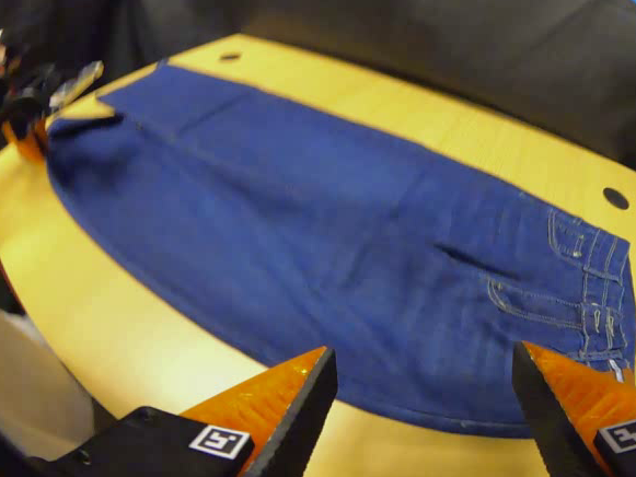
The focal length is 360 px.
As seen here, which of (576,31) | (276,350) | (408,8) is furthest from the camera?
(408,8)

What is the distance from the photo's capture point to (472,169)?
1.458ft

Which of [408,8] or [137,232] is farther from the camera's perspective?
[408,8]

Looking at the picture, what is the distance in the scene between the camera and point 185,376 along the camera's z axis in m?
0.263

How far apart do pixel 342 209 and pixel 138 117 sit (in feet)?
1.348

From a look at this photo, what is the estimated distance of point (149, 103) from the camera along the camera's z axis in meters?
0.549

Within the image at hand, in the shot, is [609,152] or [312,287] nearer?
[312,287]

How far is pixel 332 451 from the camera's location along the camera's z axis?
226 millimetres

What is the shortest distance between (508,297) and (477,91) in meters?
0.527

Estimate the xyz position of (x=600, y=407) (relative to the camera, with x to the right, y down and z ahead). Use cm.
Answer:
(7.5, 6.2, 6.8)

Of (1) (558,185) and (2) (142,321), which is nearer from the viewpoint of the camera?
(2) (142,321)

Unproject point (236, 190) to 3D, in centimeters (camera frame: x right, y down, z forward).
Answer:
(-9.6, -5.9, 40.2)

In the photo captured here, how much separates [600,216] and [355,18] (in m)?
0.678

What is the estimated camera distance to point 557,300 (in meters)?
0.289

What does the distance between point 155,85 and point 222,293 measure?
20.90 inches

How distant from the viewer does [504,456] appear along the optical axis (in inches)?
8.16

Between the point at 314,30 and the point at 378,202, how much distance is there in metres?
0.622

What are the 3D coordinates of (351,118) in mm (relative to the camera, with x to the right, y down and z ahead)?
(48, -220, 549)

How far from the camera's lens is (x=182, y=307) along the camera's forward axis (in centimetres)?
30.5

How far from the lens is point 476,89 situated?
0.603m

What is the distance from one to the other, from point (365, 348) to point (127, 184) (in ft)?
1.182

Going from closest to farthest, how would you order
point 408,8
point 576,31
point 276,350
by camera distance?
1. point 276,350
2. point 576,31
3. point 408,8

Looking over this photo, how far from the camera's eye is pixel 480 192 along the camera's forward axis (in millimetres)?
408
